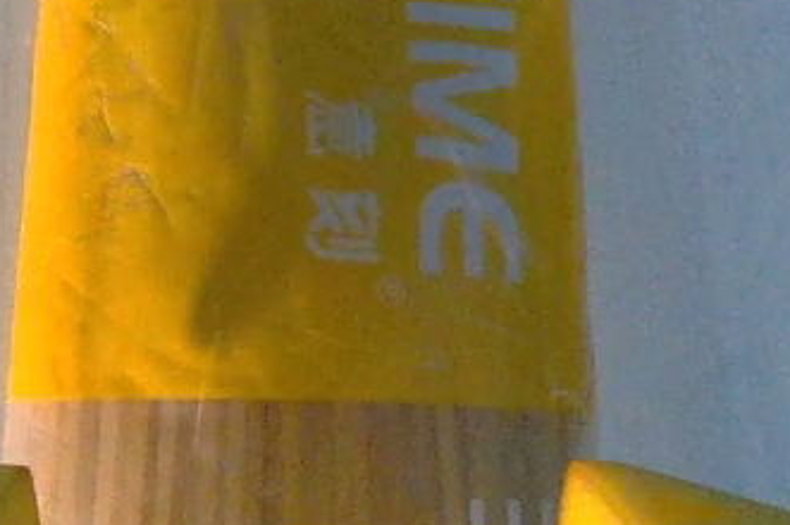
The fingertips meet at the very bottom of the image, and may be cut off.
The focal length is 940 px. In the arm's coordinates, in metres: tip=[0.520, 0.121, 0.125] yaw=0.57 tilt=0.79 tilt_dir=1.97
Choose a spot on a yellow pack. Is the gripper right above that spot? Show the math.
Yellow pack: at (306, 60)
Spot straight below the gripper: (278, 507)
Error right in the picture ≈ 0.004 m
Error up in the picture ≈ 0.054 m
Picture right, in the arm's axes = (cos(yaw), sin(yaw)) = (cos(0.57), sin(0.57)) = (0.842, 0.540)
Picture up, in the arm's axes = (-sin(yaw), cos(yaw)) = (-0.540, 0.842)
Move = error right × picture right + error up × picture up = 0.004 × (0.842, 0.540) + 0.054 × (-0.540, 0.842) = (-0.026, 0.048) m
New position = tip + move = (0.520, 0.121) + (-0.026, 0.048) = (0.494, 0.169) m
Length of the move = √((-0.026)² + 0.048²) = 0.055 m
Lined up (within 0.02 m)? 0.055 ≥ 0.02, so no
